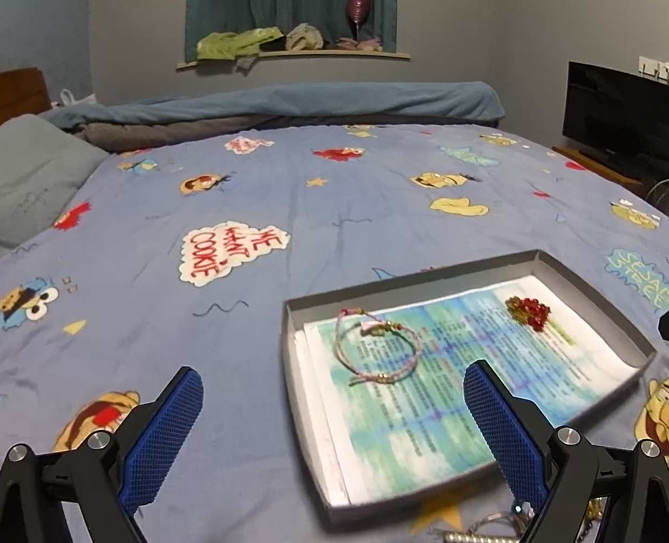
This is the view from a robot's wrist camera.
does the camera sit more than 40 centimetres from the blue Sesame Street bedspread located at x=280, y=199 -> Yes
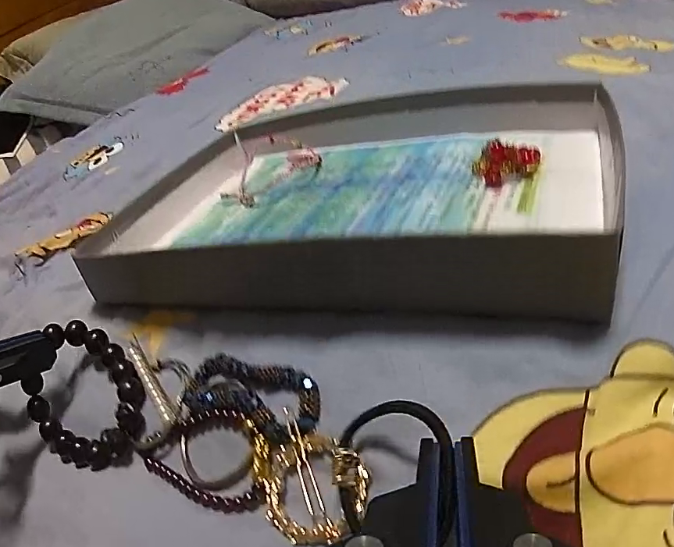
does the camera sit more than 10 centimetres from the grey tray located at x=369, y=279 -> Yes
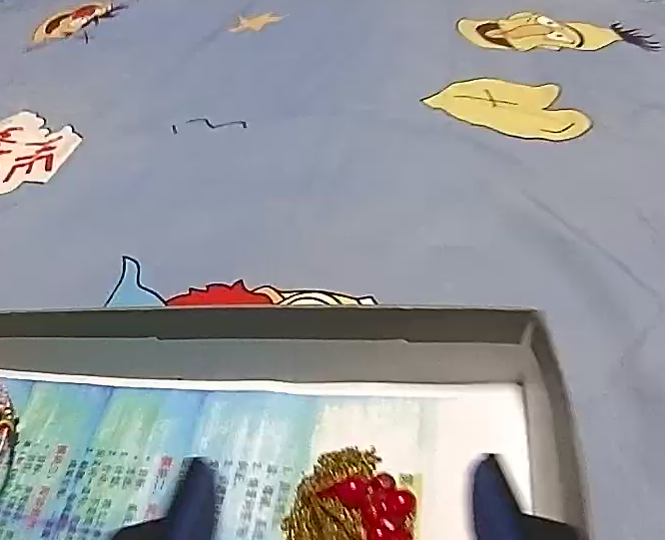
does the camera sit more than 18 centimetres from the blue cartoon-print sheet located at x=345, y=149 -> Yes
